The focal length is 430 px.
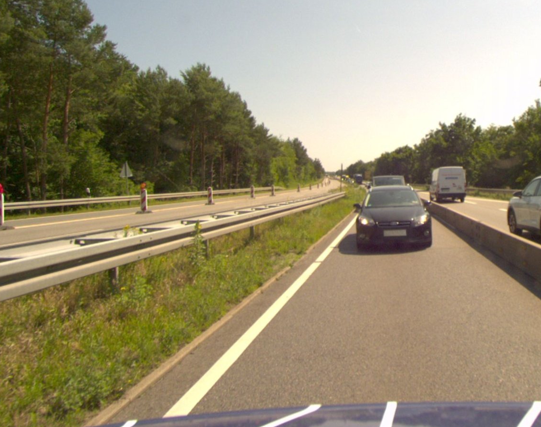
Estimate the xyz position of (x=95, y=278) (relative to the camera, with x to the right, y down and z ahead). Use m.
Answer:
(-1.67, 0.64, 5.18)

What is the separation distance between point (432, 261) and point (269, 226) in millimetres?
4990

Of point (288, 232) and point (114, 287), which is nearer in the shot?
point (114, 287)

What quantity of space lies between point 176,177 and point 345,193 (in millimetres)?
23551

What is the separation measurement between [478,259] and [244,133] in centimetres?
5165

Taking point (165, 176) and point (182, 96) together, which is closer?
point (182, 96)

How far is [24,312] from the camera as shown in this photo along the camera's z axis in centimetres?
428

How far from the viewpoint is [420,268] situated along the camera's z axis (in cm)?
806

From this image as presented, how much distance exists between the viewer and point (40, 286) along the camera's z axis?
441 cm

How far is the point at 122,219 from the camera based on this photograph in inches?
836

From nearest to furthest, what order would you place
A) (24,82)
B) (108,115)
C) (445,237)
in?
(445,237), (24,82), (108,115)

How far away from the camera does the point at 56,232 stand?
1658 cm

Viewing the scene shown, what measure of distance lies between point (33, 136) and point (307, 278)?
122ft

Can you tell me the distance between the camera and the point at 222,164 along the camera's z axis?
215 feet

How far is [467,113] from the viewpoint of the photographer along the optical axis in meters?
63.2

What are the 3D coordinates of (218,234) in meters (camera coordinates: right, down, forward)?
(-0.78, 0.35, 8.14)

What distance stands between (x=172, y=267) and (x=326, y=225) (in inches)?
322

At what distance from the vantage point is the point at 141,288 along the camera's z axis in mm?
6593

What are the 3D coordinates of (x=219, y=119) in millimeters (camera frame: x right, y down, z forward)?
(-4870, -10222, 50041)

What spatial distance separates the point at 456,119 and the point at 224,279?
66349 millimetres

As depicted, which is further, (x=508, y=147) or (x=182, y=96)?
(x=508, y=147)

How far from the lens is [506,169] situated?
60516 millimetres

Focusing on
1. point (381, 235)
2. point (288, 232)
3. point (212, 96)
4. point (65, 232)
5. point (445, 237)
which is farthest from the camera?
point (212, 96)
